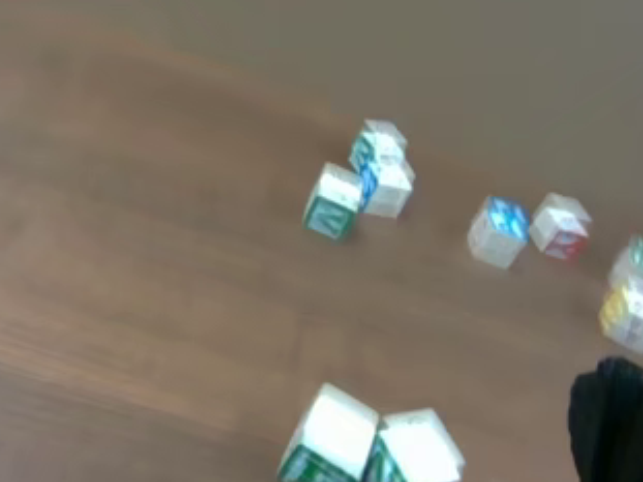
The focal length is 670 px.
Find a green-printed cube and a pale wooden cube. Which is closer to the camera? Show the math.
Green-printed cube: pixel (335, 195), depth ≈ 44.5 cm
Pale wooden cube: pixel (497, 236), depth ≈ 49.4 cm
Compare the depths: 44.5 < 49.4
Answer: green-printed cube
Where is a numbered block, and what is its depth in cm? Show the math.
Location: (327, 454)
Edges: (297, 432), (365, 466)
Size in pixels = √((365 − 297)² + (466 − 432)²) = 76 px
Real size ≈ 3.1 cm
Distance = focal length × real size / size in pixels = 670 × 3.1 / 76 = 27.3 cm
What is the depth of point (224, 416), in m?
0.306
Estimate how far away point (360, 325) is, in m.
0.393
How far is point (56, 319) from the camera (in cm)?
31.5
